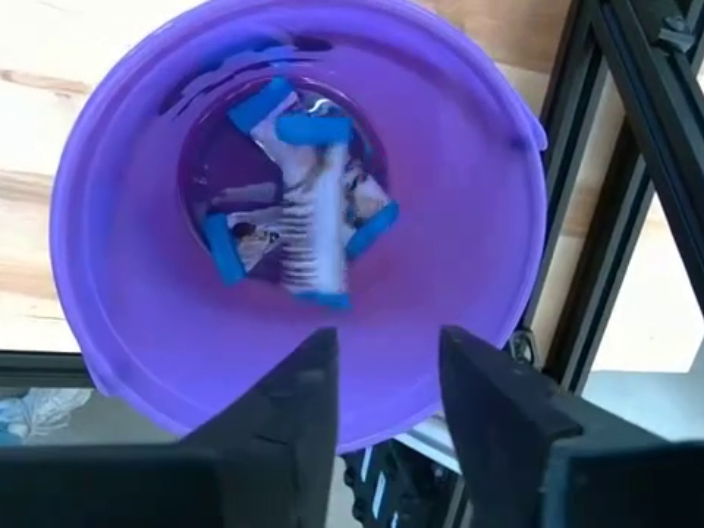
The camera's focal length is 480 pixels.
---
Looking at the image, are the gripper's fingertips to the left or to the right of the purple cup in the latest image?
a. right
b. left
a
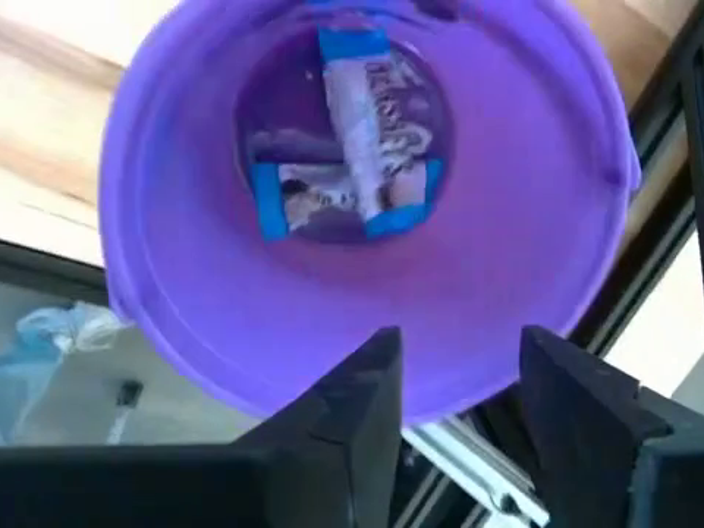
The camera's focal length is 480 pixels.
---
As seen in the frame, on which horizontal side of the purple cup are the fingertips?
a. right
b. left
b
